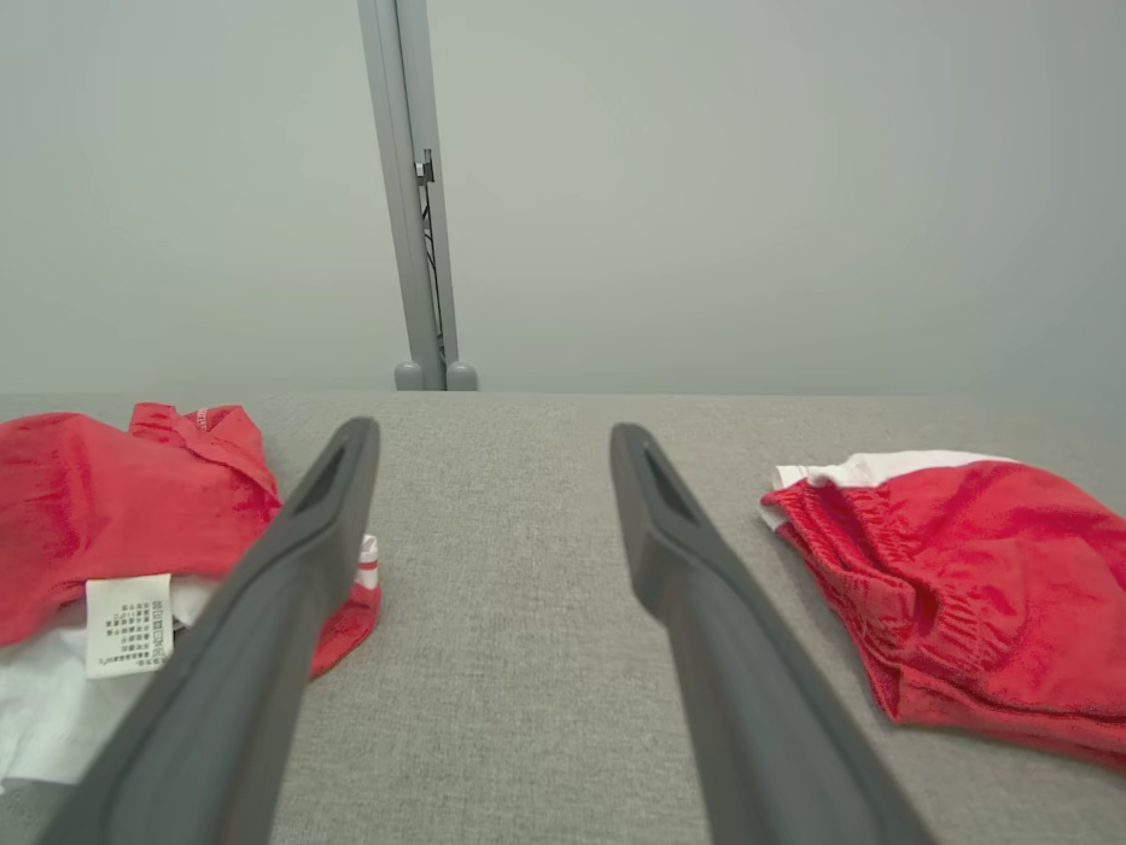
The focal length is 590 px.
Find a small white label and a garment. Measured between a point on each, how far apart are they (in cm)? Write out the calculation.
Small white label: pixel (126, 602), depth ~ 18.7 cm
Garment: pixel (1005, 596), depth ~ 20.8 cm
Offset in the image plane ~ 30.9 cm
Depth offset = 20.8 - 18.7 = 2.1 cm
Distance = sqrt(offset in the image plane**2 + depth offset**2) = sqrt(30.9**2 + 2.1**2) = 31.0 cm
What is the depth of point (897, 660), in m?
0.205
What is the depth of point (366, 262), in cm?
70.0
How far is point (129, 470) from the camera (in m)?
0.214
